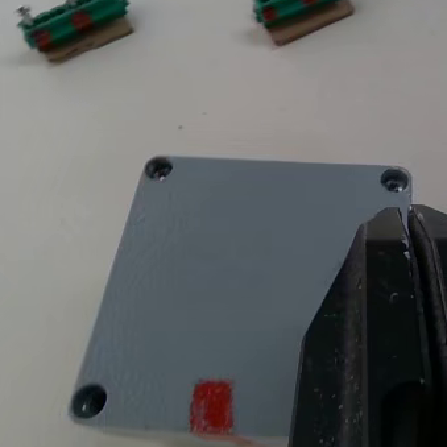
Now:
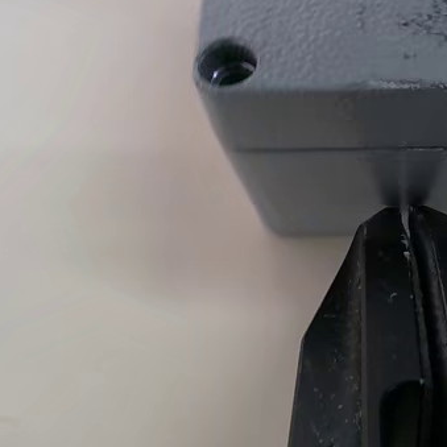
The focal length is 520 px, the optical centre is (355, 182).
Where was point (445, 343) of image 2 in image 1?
on the gripper
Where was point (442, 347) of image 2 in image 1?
on the gripper
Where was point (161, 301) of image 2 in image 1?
out of view
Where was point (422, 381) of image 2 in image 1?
on the gripper
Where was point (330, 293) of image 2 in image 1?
on the gripper
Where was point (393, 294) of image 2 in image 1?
on the gripper
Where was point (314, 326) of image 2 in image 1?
on the gripper
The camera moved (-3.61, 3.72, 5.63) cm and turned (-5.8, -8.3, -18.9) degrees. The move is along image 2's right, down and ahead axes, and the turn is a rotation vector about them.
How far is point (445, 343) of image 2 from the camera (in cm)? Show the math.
Same point in image 1: it moves with the camera, so can't triangulate
Depth by eye ≈ 6.2 cm
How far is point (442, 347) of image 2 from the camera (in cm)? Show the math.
Same point in image 1: it moves with the camera, so can't triangulate
Depth by eye ≈ 6.2 cm
